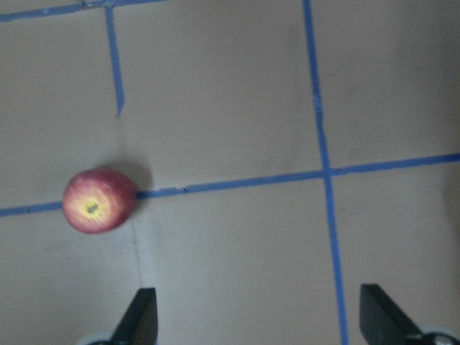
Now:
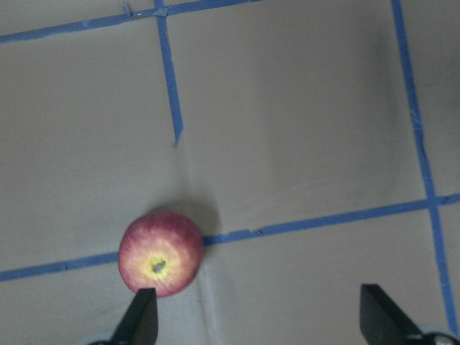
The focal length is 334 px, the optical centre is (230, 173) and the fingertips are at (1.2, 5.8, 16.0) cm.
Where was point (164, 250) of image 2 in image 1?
[97, 196]
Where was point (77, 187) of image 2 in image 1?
[37, 147]
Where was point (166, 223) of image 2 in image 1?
[99, 175]
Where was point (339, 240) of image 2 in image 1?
[249, 199]
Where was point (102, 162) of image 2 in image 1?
[57, 127]
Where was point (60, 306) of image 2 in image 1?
[22, 242]
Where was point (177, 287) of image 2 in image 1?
[106, 225]
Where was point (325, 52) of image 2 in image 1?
[245, 43]
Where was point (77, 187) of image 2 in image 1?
[36, 146]
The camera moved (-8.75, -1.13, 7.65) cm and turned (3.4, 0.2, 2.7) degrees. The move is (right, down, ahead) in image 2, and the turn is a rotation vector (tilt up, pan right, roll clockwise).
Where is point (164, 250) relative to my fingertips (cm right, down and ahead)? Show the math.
Match in image 1: (97, 196)
Lens distortion: small
Without the rotation = (97, 196) rotated by (-3.4, -0.2, -2.7) degrees = (96, 222)
Shift in x = 96 - 164 = -68 px
Pixels from centre = 96 - 230 = -134 px
Depth = (focal length × move right - pixels from centre × move ahead) / shift = (334 × (-8.75) - (-134) × 7.65) / (-68) = (-2922.5 - (-1025.1)) / (-68) = -1897.4 / (-68) = 27.9 cm
Right of the camera = (x - centre x) × depth / focal length = (164 - 230) × 27.9 / 334 = -5.5 cm
Down from the camera = (y - centre y) × depth / focal length = (250 - 173) × 27.9 / 334 = 6.4 cm
Offset = (right, down, depth) - fingertips = (-5.5, 6.4, 27.9) - (1.2, 5.8, 16.0) = (-6.7, 0.6, 11.9) cm
Between the fingers? no
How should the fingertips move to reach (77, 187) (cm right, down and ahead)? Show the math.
Match in image 1: (37, 147)
Lens distortion: small
Without the rotation = (37, 147) rotated by (-3.4, -0.2, -2.7) degrees = (35, 176)
Shift in x = 35 - 77 = -42 px
Pixels from centre = 35 - 230 = -195 px
Depth = (focal length × move right - pixels from centre × move ahead) / shift = (334 × (-8.75) - (-195) × 7.65) / (-42) = (-2922.5 - (-1491.75)) / (-42) = -1430.75 / (-42) = 34.1 cm
Right of the camera = (x - centre x) × depth / focal length = (77 - 230) × 34.1 / 334 = -15.6 cm
Down from the camera = (y - centre y) × depth / focal length = (187 - 173) × 34.1 / 334 = 1.4 cm
Offset = (right, down, depth) - fingertips = (-15.6, 1.4, 34.1) - (1.2, 5.8, 16.0) = (-16.8, -4.4, 18.1) cm
Between the fingers? no
